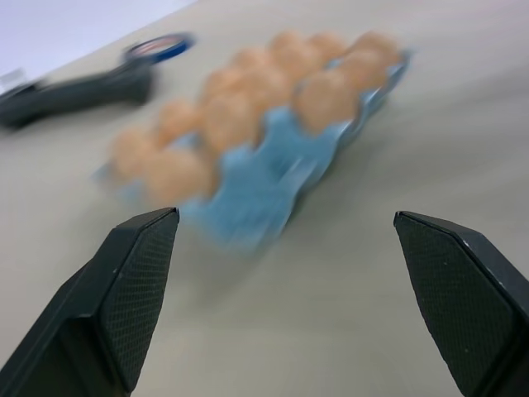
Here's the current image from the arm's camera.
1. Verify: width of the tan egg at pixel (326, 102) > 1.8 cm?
Yes
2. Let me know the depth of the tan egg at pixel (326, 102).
That's 22.7 cm.
